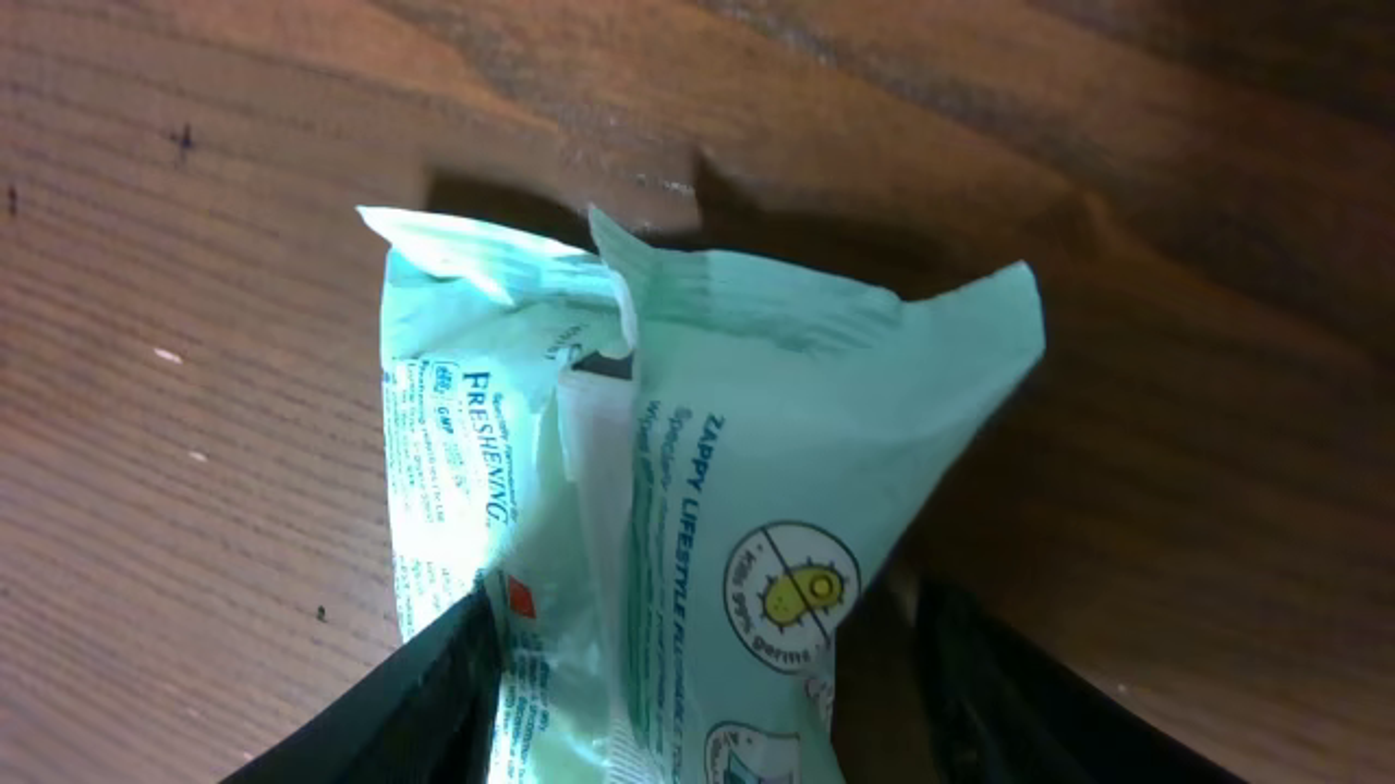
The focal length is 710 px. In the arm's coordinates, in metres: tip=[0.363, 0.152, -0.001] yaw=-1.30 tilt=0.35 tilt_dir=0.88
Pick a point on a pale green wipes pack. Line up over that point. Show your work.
Pale green wipes pack: pixel (670, 497)
Going straight down, the gripper lands at: (689, 648)
Gap right in the image ≈ 0.002 m
Gap up in the image ≈ 0.025 m
Image right, in the arm's axes = (cos(yaw), sin(yaw)) = (cos(-1.30), sin(-1.30)) = (0.267, -0.964)
Image up, in the arm's axes = (-sin(yaw), cos(yaw)) = (0.964, 0.267)
Move = gap right * image right + gap up * image up = 0.002 * (0.267, -0.964) + 0.025 * (0.964, 0.267) = (0.025, 0.005) m
New position = tip + move = (0.363, 0.152) + (0.025, 0.005) = (0.388, 0.157) m
Distance to move = sqrt(0.025^2 + 0.005^2) = 0.025 m
Lined up before the move (within 0.02 m)? 0.025 >= 0.02, so no
